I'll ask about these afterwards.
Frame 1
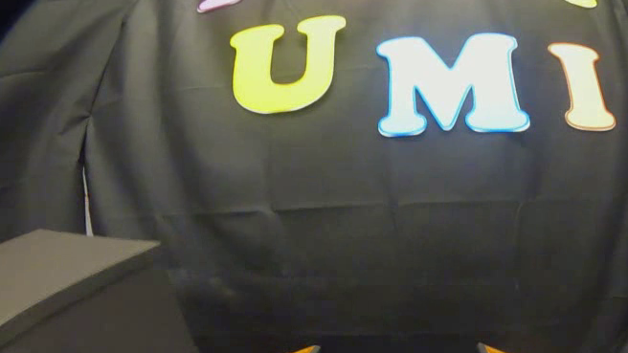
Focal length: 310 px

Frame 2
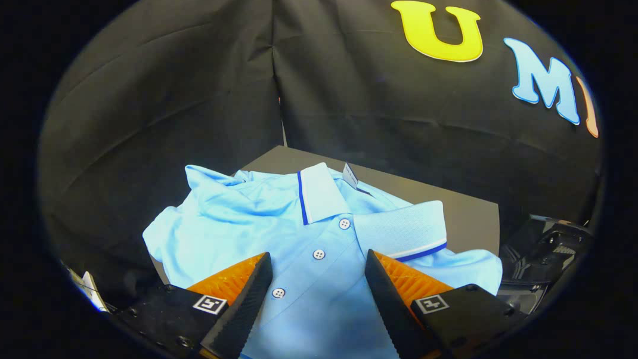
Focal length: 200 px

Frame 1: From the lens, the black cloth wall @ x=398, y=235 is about 69.3 cm away.
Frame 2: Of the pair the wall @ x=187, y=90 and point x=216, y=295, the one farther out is the wall @ x=187, y=90.
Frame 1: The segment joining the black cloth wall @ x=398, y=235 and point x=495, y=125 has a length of 37.5 cm.
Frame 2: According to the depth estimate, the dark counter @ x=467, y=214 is 17.0 cm from the camera.
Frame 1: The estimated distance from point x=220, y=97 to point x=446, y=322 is 91.1 cm.
